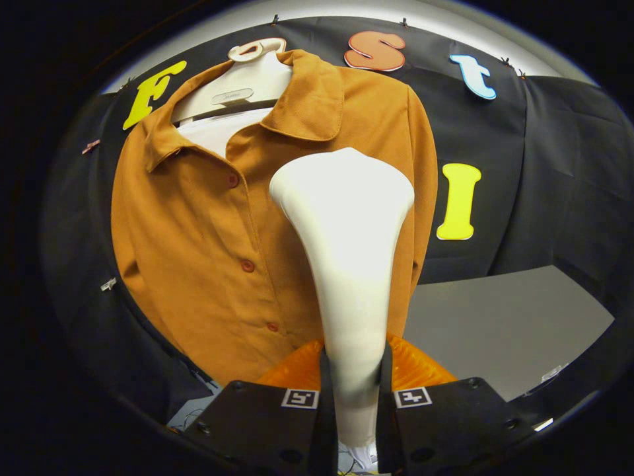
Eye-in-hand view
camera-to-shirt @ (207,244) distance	217 millimeters.
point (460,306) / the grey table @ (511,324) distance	111 millimeters.
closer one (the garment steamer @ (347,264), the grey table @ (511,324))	The garment steamer.
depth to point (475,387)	48 millimeters.
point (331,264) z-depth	103 millimeters.
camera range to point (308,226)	111 millimeters.
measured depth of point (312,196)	112 millimeters.
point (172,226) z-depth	212 millimeters.
